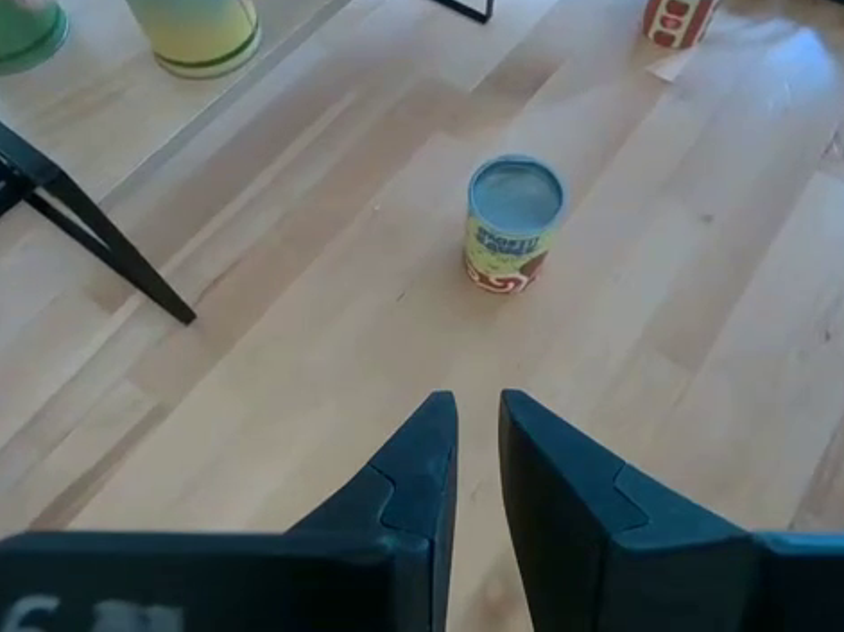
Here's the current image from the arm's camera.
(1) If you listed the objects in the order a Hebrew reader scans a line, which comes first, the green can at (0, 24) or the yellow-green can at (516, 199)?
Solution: The yellow-green can
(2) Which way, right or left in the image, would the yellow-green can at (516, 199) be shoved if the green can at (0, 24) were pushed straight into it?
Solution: Right
